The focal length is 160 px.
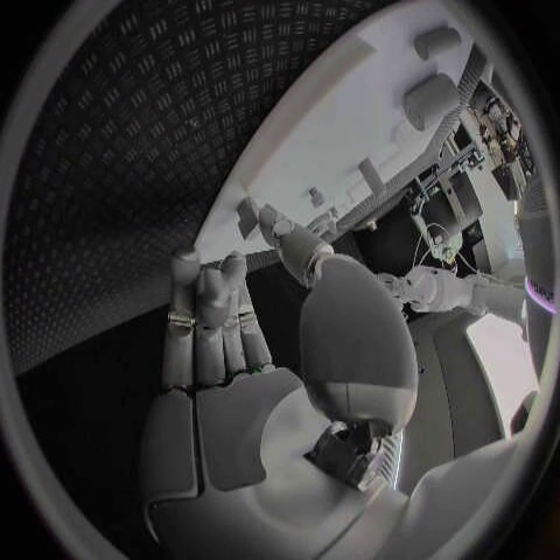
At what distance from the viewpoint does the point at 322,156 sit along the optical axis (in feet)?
0.344

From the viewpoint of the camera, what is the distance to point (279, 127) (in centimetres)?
7.4

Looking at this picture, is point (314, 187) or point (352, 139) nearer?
point (352, 139)

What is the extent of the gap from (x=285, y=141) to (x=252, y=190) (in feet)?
0.115

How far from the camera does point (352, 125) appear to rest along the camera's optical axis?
0.085 meters

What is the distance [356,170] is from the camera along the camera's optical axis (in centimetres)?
15.5

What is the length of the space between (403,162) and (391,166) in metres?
0.060

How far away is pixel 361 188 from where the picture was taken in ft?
0.793

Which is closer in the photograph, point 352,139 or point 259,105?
point 259,105

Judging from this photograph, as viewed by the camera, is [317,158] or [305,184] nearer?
[317,158]

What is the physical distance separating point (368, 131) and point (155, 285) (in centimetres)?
25.5

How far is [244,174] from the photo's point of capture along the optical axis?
0.311 ft

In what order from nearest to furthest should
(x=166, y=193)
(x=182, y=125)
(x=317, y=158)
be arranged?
(x=182, y=125) → (x=166, y=193) → (x=317, y=158)

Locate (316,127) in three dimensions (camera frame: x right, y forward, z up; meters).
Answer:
(0.025, 0.076, 0.073)

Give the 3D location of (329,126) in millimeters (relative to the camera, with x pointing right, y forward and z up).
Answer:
(34, 79, 78)

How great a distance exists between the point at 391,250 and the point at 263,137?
9.244 ft

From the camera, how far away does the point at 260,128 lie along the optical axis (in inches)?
3.12

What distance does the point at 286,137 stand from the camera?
75mm

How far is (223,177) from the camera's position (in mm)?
101

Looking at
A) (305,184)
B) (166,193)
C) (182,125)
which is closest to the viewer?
(182,125)

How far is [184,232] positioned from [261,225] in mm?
72

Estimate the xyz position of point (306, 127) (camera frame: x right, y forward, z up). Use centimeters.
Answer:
(1.8, 7.3, 7.0)

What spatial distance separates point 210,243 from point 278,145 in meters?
0.109
